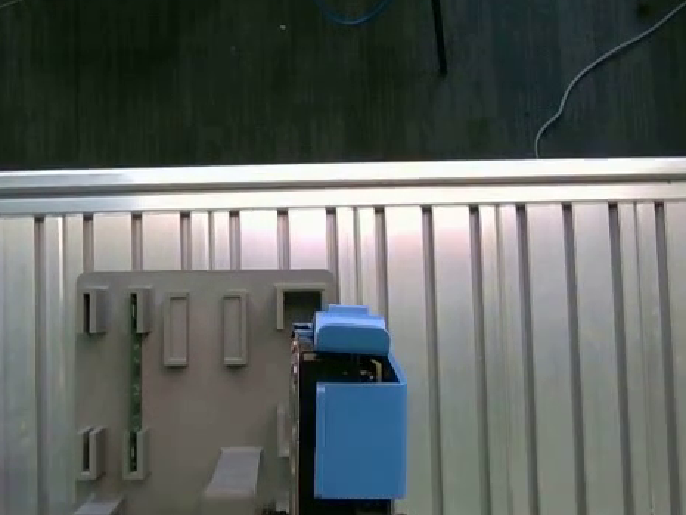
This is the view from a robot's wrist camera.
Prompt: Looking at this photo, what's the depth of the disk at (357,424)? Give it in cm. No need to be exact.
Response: 12 centimetres

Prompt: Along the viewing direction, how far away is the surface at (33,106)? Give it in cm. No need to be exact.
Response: 127 centimetres

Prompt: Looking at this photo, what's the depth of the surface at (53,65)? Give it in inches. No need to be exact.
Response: 51 inches

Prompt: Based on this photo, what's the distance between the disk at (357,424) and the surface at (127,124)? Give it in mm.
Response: 1312 millimetres

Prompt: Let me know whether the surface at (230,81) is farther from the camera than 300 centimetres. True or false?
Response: False

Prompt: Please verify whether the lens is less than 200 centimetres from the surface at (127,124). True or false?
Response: True

